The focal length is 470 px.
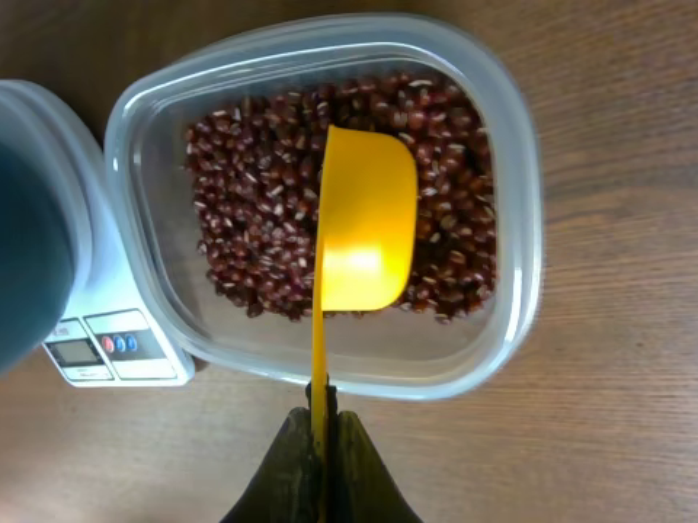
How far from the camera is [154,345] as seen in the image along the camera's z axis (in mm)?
306

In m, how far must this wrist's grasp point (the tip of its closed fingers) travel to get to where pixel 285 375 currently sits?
0.174

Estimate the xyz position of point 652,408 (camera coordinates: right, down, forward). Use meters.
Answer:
(0.125, 0.061, 0.198)

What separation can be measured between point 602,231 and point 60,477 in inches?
22.43

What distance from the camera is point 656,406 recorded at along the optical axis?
0.197 metres

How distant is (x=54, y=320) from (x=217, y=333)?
0.319 feet

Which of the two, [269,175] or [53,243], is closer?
[269,175]

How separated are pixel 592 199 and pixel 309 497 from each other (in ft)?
0.534

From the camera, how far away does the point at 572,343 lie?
0.667ft

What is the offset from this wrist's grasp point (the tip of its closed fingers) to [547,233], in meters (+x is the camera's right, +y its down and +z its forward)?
(0.084, -0.046, 0.098)

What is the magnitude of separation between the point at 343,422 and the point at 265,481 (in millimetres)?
24

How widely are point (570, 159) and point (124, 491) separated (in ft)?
1.539

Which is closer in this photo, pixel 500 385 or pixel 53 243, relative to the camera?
pixel 500 385

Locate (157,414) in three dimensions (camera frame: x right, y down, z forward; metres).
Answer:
(-0.151, 0.121, 0.366)

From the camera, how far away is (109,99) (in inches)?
10.94

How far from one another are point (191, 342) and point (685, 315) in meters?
0.249

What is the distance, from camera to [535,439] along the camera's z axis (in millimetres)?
226

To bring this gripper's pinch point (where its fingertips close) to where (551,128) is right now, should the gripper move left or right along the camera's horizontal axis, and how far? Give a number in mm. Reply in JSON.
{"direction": "right", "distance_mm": 80}

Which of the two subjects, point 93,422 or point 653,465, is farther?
point 93,422

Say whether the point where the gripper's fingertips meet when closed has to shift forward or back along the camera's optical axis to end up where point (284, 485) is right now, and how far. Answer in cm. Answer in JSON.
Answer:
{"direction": "back", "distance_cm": 3.2}

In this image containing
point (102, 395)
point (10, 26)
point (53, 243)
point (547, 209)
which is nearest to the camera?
point (547, 209)

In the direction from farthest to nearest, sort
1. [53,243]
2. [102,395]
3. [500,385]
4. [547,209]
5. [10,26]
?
1. [102,395]
2. [10,26]
3. [53,243]
4. [500,385]
5. [547,209]

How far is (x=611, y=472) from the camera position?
0.705 feet

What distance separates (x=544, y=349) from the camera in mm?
210

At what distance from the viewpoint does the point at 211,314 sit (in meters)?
0.297

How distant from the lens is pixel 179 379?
31.3 cm

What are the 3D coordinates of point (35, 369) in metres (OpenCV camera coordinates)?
(-0.301, 0.104, 0.438)
